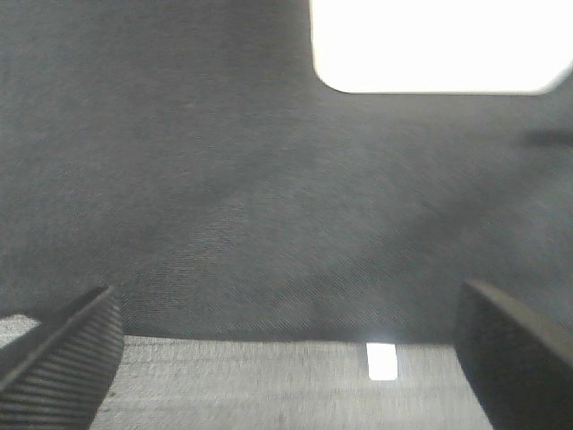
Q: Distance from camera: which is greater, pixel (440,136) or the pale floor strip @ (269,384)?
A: Pixel (440,136)
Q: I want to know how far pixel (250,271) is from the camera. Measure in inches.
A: 13.5 in
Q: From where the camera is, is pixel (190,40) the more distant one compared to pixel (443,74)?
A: Yes
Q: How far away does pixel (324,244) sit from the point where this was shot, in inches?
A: 13.8 in
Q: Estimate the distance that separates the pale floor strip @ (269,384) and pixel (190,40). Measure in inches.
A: 12.6 in
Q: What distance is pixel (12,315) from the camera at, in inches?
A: 13.3 in
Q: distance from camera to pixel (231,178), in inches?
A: 14.8 in
